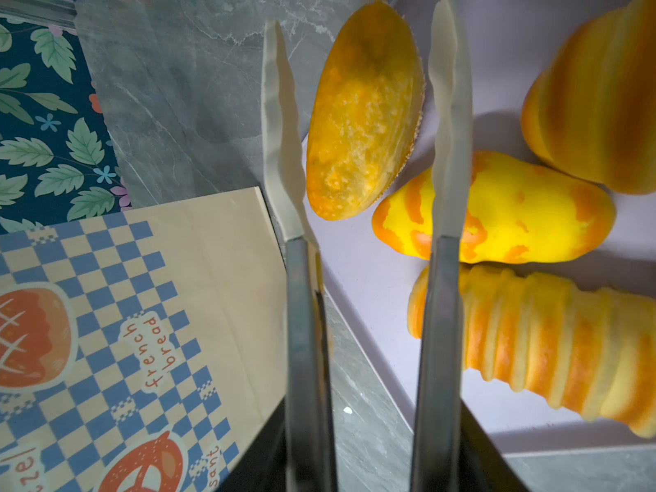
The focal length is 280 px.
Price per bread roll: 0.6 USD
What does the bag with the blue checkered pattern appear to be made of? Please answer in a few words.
Brown paper

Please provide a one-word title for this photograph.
Bakery

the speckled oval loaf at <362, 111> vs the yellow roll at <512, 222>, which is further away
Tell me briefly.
The speckled oval loaf is the more distant one.

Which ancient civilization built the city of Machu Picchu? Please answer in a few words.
The Inca civilization

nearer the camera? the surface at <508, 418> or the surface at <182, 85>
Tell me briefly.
That's the surface at <508, 418>.

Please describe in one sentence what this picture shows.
A gripper with two long jaws is held above several yellow and orange bread-like items on a pale tray, beside a checkered paper bag on a grey marbled surface.

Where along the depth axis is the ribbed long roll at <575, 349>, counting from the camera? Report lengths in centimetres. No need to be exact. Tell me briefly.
It's roughly 11 cm from the lens.

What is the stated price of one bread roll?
The stated price of one bread roll is 0.6 USD.

